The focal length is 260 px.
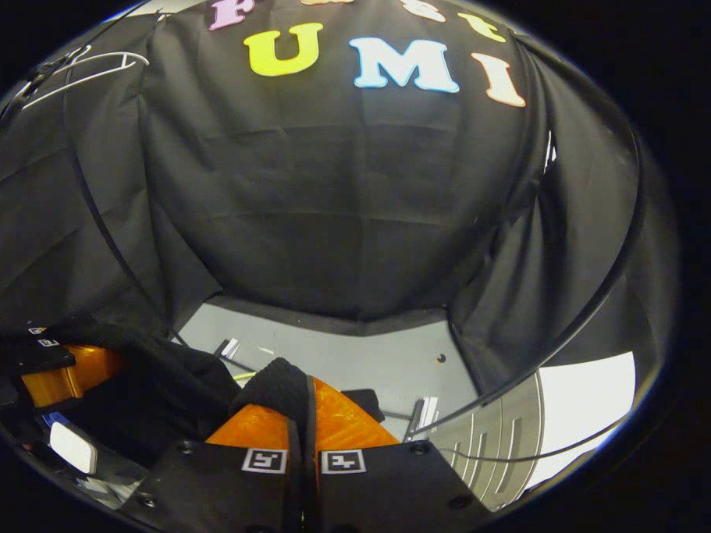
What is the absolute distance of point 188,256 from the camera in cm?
90.7

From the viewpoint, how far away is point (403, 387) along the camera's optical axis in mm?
819

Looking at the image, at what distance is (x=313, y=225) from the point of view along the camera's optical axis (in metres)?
0.835

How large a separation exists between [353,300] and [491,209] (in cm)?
70.4

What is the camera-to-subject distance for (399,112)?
23.65 inches

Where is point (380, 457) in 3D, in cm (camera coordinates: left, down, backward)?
(-1.4, 7.4, -6.2)

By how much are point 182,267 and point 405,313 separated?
3.391 ft

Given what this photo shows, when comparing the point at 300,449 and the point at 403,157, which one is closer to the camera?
the point at 300,449

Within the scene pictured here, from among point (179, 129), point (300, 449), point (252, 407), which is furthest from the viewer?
point (179, 129)

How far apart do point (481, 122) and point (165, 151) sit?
3.644 ft

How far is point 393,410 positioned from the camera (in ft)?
2.395

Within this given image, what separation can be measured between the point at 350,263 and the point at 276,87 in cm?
74.7

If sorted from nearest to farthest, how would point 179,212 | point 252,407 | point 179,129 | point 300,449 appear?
point 300,449 < point 252,407 < point 179,129 < point 179,212

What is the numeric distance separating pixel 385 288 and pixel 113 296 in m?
1.080

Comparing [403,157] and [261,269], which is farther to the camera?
[261,269]

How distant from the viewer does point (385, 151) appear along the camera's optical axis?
0.681m

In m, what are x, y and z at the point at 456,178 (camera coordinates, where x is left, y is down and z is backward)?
(-0.346, -0.325, -0.735)

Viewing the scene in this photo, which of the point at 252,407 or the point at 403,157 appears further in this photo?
the point at 403,157

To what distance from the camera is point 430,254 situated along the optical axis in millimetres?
919

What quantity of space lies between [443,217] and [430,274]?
0.279 metres

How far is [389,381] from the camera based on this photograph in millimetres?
839

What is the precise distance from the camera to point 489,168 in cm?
70.7

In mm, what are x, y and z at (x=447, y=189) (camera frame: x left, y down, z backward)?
(-317, -287, -759)
